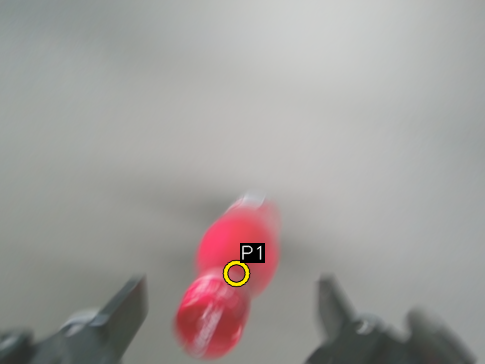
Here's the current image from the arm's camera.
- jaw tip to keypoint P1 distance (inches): 1
